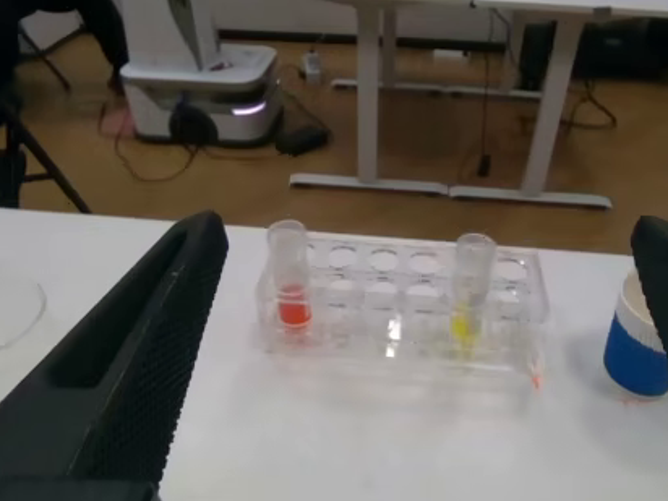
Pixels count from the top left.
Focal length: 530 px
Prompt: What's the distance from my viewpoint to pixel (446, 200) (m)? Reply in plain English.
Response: The z-distance from the camera to pixel (446, 200) is 1.89 m.

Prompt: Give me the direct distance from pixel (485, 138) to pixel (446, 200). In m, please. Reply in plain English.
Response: The distance from pixel (485, 138) to pixel (446, 200) is 0.53 m.

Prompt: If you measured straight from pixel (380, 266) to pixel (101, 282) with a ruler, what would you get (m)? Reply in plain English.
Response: Pixel (380, 266) and pixel (101, 282) are 0.29 m apart.

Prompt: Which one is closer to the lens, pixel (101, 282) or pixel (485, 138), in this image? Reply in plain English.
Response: The nearer to the camera, of pixel (101, 282) and pixel (485, 138), is pixel (101, 282).

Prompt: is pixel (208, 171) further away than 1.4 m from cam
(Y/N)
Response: Y.

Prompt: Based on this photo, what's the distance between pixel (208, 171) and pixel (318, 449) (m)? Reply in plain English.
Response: As the crow flies, pixel (208, 171) to pixel (318, 449) is 1.82 m.

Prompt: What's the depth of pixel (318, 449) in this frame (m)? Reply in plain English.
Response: Pixel (318, 449) is at a depth of 0.40 m.

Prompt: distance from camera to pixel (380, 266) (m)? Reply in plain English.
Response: Judging by eye, pixel (380, 266) is 0.46 m from the camera.

